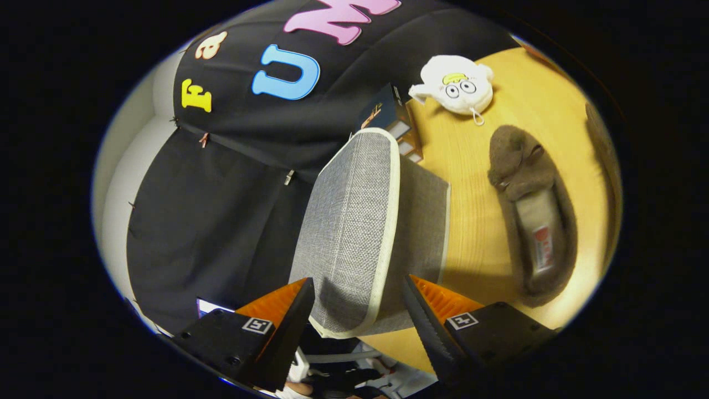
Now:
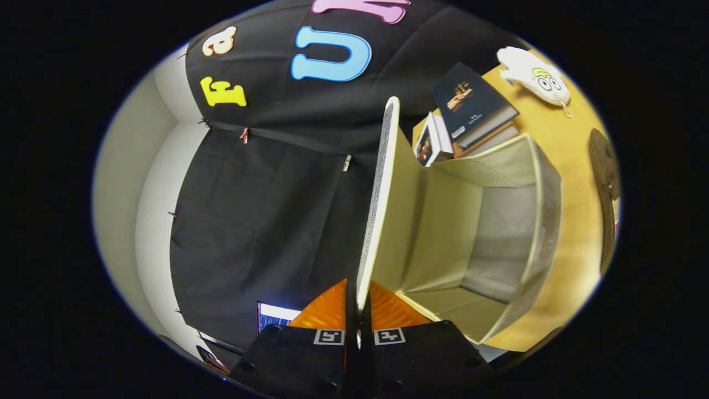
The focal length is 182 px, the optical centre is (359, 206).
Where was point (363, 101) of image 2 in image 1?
[308, 119]
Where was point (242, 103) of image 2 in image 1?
[208, 109]
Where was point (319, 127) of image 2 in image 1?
[268, 140]
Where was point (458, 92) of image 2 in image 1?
[372, 113]
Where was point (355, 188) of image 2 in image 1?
[293, 202]
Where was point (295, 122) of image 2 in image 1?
[249, 133]
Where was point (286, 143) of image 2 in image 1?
[238, 152]
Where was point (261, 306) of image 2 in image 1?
[200, 302]
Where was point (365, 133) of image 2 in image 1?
[309, 151]
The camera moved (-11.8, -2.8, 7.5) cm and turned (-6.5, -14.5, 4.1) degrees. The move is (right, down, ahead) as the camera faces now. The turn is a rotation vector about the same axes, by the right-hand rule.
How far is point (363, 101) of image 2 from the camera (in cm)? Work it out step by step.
In image 1: (308, 119)
Lens distortion: too large to triangulate
Depth ≈ 70.3 cm
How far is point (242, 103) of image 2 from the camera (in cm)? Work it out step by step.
In image 1: (208, 109)
Lens distortion: too large to triangulate
Depth ≈ 73.4 cm
